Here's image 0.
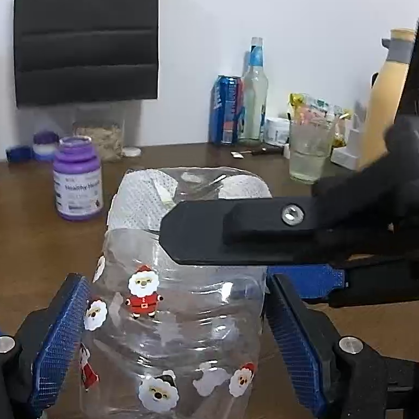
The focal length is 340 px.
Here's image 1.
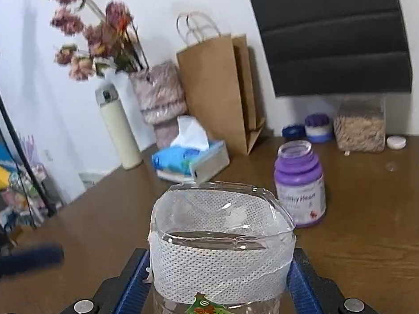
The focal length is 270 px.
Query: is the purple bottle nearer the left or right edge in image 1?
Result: right
